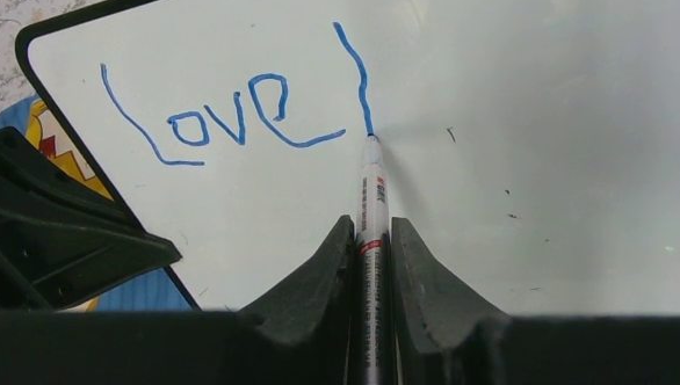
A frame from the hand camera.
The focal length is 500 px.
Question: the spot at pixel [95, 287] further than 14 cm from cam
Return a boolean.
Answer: True

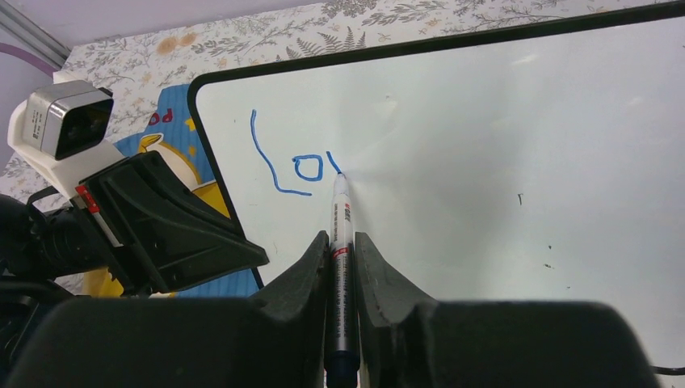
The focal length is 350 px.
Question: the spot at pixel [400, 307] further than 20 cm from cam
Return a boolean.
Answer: False

